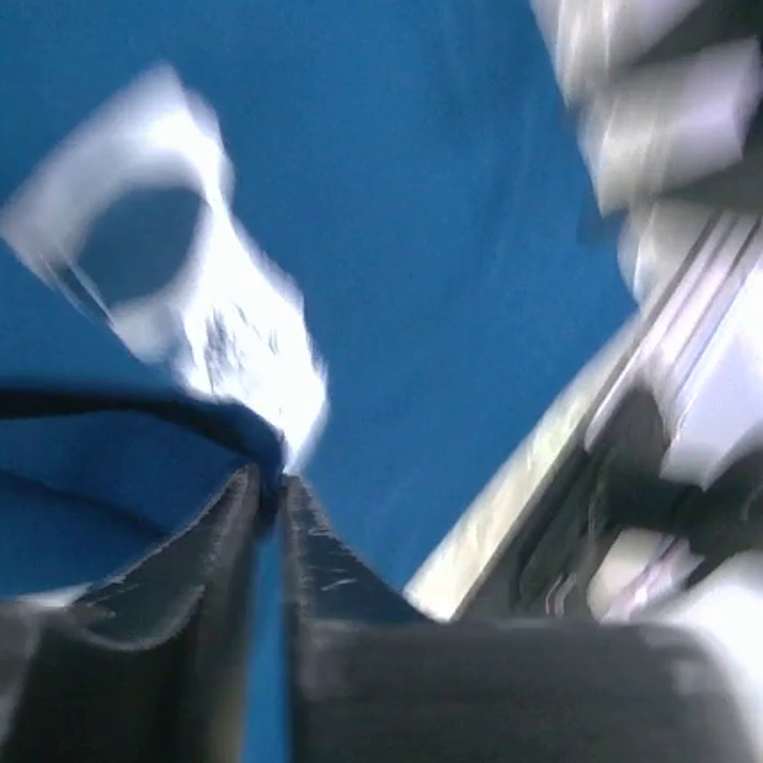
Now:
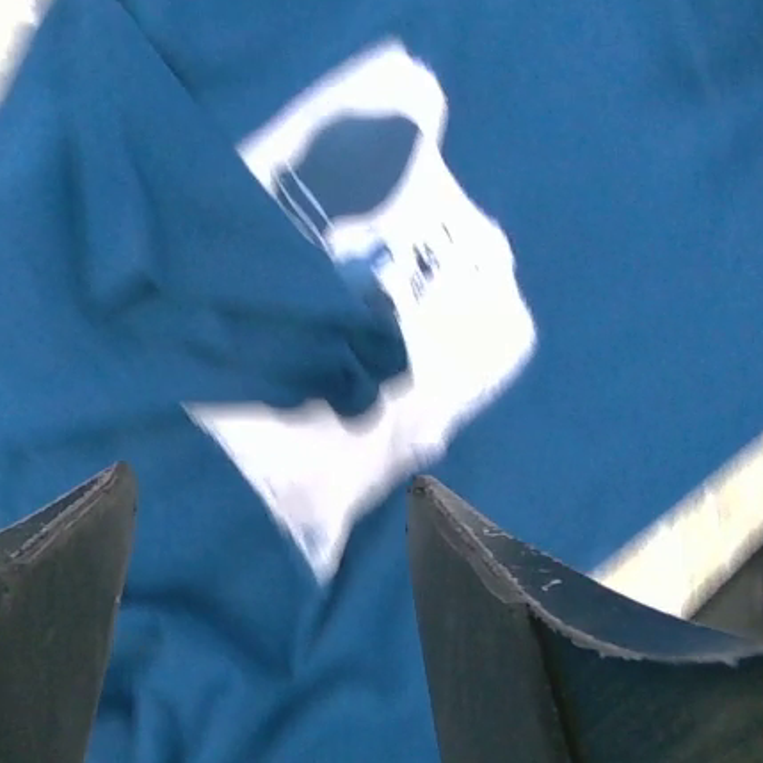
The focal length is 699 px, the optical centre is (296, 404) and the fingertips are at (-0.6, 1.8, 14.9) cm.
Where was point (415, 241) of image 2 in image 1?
[207, 319]
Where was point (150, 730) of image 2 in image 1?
out of view
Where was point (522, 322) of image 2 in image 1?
[316, 393]
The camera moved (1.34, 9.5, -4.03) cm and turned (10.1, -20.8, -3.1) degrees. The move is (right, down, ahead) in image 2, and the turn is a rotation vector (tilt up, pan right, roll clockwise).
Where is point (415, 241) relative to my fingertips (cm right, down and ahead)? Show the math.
In image 1: (207, 319)
Lens distortion: small
Without the rotation = (207, 319) rotated by (-10.1, 20.8, 3.1) degrees = (466, 446)
Parallax in y = 446 - 241 = 205 px
Pixels from centre = 446 - 404 = 42 px
Depth = (focal length · move down - pixels from centre · move ahead) / parallax = (699 · 9.5 - 42 · (-4.03)) / 205 = (6640.5 - (-169.26)) / 205 = 6809.76 / 205 = 33.2 cm
Right of the camera = (x - centre x) · depth / focal length = (415 - 296) · 33.2 / 699 = 5.7 cm
Down from the camera = (y - centre y) · depth / focal length = (241 - 404) · 33.2 / 699 = -7.7 cm
Offset = (right, down, depth) - fingertips = (5.7, -7.7, 33.2) - (-0.6, 1.8, 14.9) = (6.3, -9.5, 18.3) cm
Between the fingers? no
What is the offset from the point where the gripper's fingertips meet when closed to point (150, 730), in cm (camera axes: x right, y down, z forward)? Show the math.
In image 1: out of view, so can't triangulate
Depth by eye ≈ 26.6 cm
Right of the camera = (x - centre x) · depth / focal length = (150 - 296) · 26.6 / 699 = -5.6 cm
Down from the camera = (y - centre y) · depth / focal length = (730 - 404) · 26.6 / 699 = 12.4 cm
Offset = (right, down, depth) - fingertips = (-5.6, 12.4, 26.6) - (-0.6, 1.8, 14.9) = (-5.0, 10.6, 11.7) cm
Between the fingers? no
